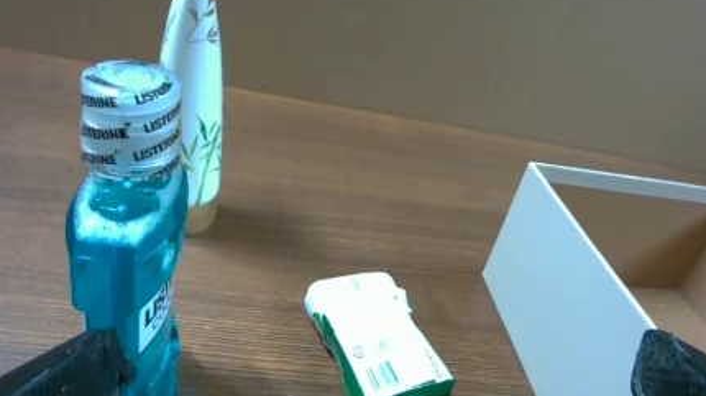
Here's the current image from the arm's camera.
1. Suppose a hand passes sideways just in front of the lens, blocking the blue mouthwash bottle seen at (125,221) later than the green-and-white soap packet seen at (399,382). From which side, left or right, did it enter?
right
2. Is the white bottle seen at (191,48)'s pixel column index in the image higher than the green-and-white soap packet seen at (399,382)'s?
no
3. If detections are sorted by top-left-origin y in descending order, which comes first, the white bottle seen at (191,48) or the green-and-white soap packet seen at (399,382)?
the green-and-white soap packet
